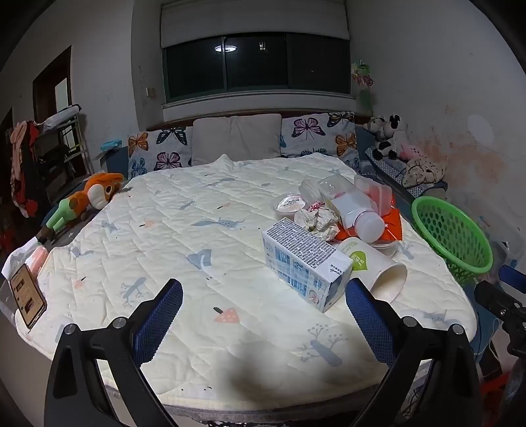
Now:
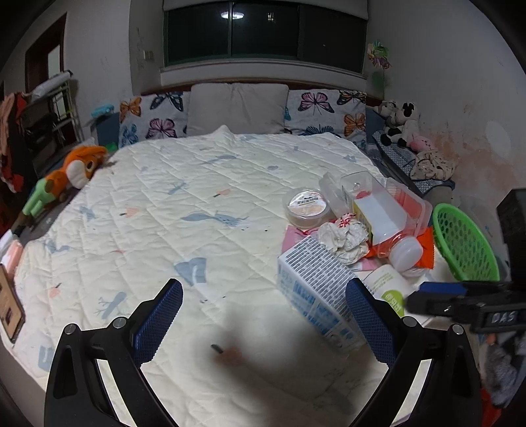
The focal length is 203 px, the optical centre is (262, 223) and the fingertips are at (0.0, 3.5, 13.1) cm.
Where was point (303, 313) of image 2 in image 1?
[287, 279]
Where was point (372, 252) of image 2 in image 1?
[344, 233]
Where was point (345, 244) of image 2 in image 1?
[315, 224]
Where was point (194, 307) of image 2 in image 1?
[201, 283]
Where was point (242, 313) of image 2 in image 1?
[238, 284]
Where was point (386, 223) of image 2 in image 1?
[350, 206]
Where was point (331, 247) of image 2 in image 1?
[304, 226]
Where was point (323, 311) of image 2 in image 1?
[298, 268]
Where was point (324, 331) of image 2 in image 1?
[304, 291]
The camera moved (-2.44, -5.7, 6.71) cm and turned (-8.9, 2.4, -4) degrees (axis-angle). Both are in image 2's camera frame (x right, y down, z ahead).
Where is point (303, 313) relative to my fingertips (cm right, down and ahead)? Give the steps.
Same point in image 1: (287, 279)
Lens distortion: too large to triangulate
Depth by eye ≈ 18.7 cm
Right of the camera ≈ 4.2 cm
Down from the camera ≈ 9.1 cm
Offset = (right, down, depth) - fingertips = (4.2, 9.1, 18.7) - (0.0, 3.5, 13.1) = (4.2, 5.6, 5.6) cm
Between the fingers? no
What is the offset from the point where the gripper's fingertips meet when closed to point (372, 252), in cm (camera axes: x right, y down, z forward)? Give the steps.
Same point in image 1: (344, 233)
Lens distortion: large, but it has little effect on this depth
Corrected for the turn = (344, 233) rotated by (8.9, -2.4, 4) degrees = (335, 207)
Disparity in y = 207 - 252 = -45 px
Pixels from centre = 207 - 223 = -16 px
Depth = (focal length · move down - pixels from centre · move ahead) / disparity = (203 · (-5.7) - (-16) · 6.71) / (-45) = (-1157.1 - (-107.36)) / (-45) = -1049.74 / (-45) = 23.3 cm
Right of the camera ≈ 14.2 cm
Down from the camera ≈ 3.7 cm
Offset = (right, down, depth) - fingertips = (14.2, 3.7, 23.3) - (0.0, 3.5, 13.1) = (14.2, 0.2, 10.2) cm
Between the fingers? no
